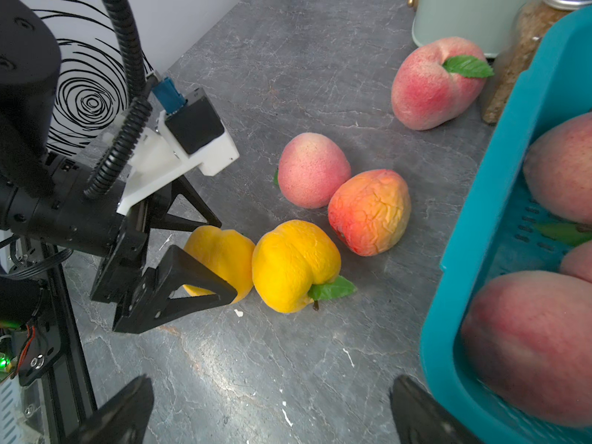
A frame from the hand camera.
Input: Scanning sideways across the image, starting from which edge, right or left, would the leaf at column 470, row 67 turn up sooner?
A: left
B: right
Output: B
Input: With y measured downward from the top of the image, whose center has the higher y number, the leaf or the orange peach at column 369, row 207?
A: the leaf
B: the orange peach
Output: B
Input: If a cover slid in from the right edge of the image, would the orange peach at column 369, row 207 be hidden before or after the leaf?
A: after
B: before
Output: A
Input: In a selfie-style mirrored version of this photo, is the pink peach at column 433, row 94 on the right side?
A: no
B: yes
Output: A
